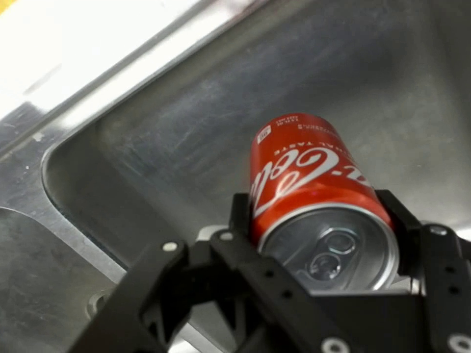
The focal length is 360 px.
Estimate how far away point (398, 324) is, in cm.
8.4
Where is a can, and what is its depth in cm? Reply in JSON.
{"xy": [304, 166], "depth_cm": 14.7}
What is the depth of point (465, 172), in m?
0.41
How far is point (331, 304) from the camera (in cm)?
9.1
